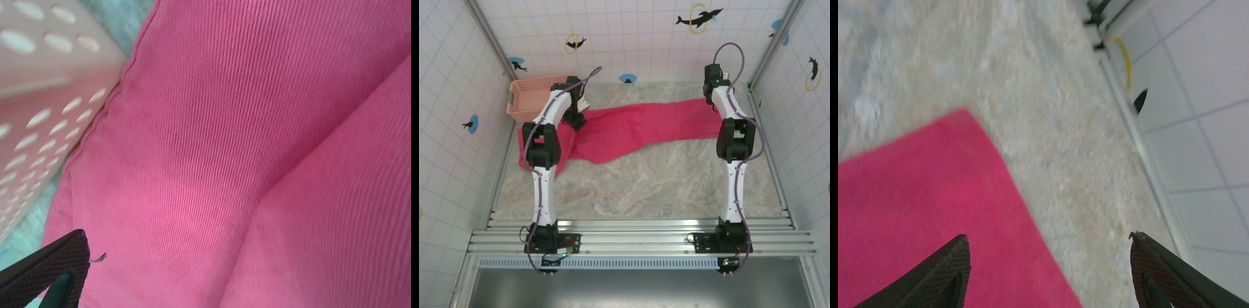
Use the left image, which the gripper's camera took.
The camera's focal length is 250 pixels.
> For this image, is the basket at (38, 83) less than 35 millimeters away from the camera? Write 1 for yes and 0 for no.
0
> The spot at pixel (246, 255) closer than the spot at pixel (55, 27)? Write 1 for yes and 0 for no.
0
> I need to know if the spot at pixel (191, 237) is closer than 70 millimeters to the camera. Write 1 for yes and 0 for no.
0
> Estimate the distance from the camera to the spot at pixel (159, 32). Answer in a sentence.
The range from the camera to the spot at pixel (159, 32) is 113 millimeters.
> closer one? the spot at pixel (273, 34) / the spot at pixel (63, 211)
Answer in a sentence.
Of the spot at pixel (273, 34) and the spot at pixel (63, 211), the one in front from the camera's view is the spot at pixel (273, 34).
> Give me the range from the camera to the spot at pixel (142, 252). Answer in a sentence.
The spot at pixel (142, 252) has a depth from the camera of 184 millimeters.
